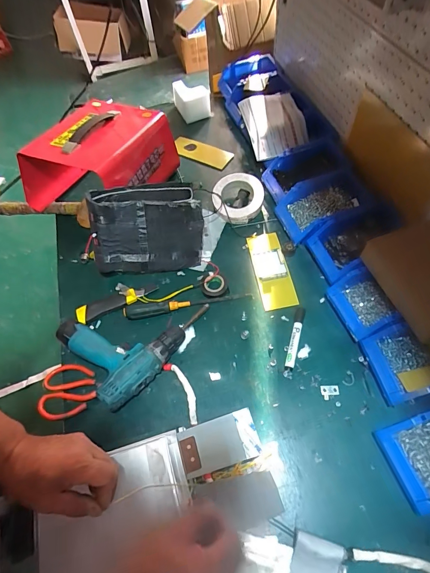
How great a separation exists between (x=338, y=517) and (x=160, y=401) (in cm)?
33.0

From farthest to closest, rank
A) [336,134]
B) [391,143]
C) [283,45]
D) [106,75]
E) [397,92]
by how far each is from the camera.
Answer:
[106,75] → [283,45] → [397,92] → [336,134] → [391,143]

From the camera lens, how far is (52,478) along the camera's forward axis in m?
0.365

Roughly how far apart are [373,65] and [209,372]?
120.8cm

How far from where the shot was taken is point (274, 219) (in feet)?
2.613

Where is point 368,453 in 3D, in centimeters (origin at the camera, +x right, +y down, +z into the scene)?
(24.7, 26.8, 52.3)

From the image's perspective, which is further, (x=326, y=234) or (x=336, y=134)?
(x=336, y=134)

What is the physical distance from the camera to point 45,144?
690 mm

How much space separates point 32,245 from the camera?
1669 millimetres

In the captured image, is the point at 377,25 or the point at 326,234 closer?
the point at 326,234

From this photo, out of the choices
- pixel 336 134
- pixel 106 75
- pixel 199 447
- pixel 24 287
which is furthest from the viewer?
pixel 106 75

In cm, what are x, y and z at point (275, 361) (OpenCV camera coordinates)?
(11.4, 14.0, 61.1)

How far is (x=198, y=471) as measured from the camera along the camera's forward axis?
47.1cm

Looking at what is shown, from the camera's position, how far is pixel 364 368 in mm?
590

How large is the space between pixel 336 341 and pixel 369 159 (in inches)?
16.44

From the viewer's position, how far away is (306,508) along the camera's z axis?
1.618 ft

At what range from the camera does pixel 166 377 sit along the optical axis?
60.8cm

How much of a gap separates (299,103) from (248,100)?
0.151 meters

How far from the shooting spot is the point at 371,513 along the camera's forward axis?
0.481 m

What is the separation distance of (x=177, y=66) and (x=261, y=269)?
2.177 m

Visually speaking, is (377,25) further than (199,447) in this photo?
Yes

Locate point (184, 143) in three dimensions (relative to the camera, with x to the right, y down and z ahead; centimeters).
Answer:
(-9.1, -42.4, 96.6)

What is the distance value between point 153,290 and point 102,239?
0.148 metres
